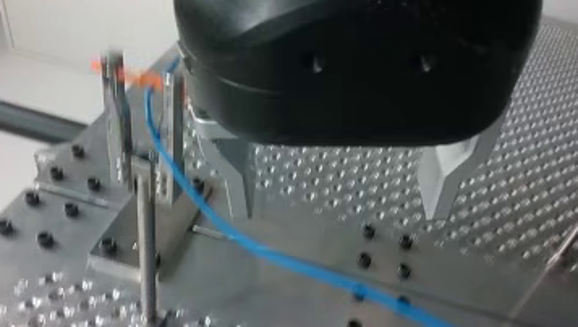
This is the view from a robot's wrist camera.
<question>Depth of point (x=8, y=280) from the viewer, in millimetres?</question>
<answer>Looks like 307mm.</answer>
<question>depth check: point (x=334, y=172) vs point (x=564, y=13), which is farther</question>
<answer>Point (x=564, y=13) sits farther back.</answer>
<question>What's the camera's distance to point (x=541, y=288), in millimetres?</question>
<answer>370mm.</answer>
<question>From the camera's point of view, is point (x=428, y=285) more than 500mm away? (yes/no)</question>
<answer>No.</answer>
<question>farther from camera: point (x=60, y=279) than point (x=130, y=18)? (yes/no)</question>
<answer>No.</answer>
